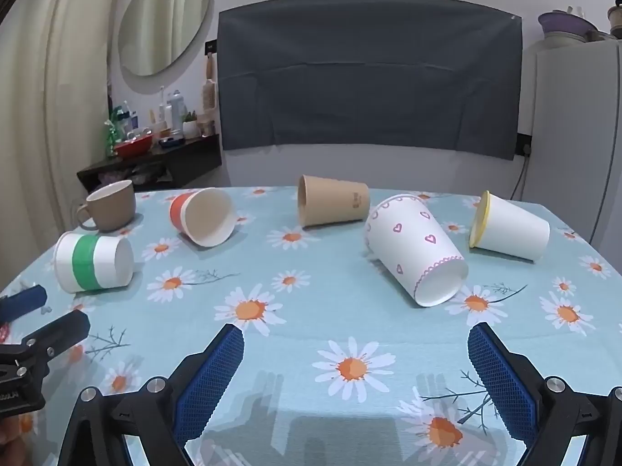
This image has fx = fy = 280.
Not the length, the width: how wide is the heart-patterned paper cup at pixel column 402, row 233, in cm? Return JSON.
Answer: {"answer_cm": 6}
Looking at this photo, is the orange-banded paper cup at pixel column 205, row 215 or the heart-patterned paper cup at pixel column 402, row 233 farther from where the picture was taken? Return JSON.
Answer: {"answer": "orange-banded paper cup"}
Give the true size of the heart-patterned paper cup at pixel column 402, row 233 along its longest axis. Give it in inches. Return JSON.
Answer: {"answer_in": 4}
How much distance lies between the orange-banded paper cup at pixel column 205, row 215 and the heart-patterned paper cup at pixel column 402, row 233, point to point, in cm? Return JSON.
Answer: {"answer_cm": 23}
